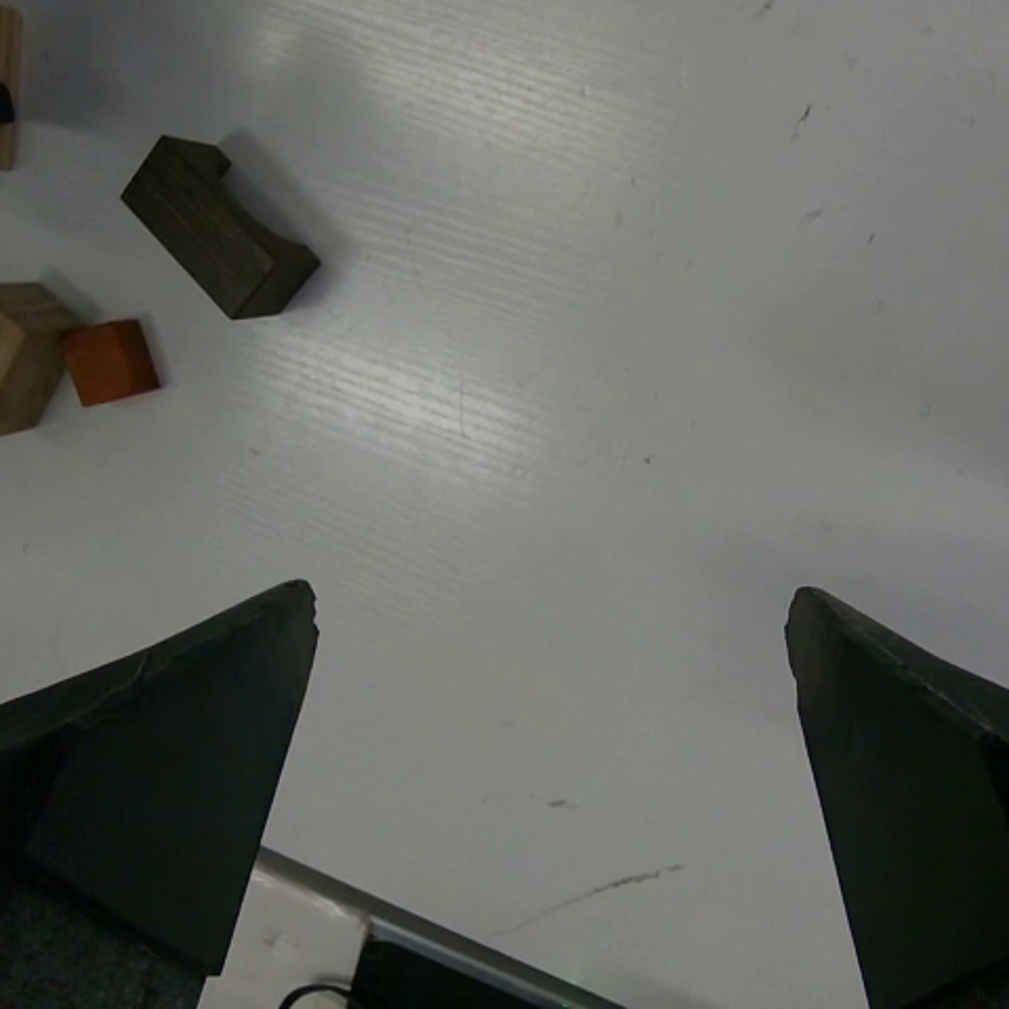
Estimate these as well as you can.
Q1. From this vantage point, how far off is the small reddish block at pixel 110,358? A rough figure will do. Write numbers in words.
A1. thirty-three centimetres

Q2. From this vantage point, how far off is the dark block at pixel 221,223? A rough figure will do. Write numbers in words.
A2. twenty-nine centimetres

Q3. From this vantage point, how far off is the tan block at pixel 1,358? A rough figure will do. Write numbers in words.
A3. thirty-two centimetres

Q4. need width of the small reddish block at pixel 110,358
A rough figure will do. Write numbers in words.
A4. three centimetres

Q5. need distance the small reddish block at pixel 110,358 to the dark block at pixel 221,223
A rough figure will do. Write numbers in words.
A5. nine centimetres

